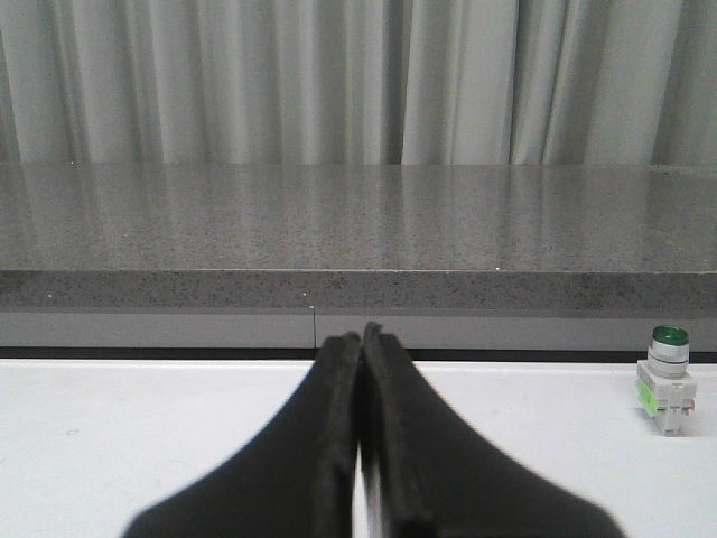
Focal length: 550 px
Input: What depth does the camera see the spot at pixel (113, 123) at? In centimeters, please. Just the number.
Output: 115.3
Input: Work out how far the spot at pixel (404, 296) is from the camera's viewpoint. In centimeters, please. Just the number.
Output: 53.4
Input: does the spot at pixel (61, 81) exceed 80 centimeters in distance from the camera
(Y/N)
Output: Y
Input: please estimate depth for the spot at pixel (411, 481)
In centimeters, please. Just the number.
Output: 6.5
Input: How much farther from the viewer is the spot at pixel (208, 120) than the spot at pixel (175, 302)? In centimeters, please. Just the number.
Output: 60.5
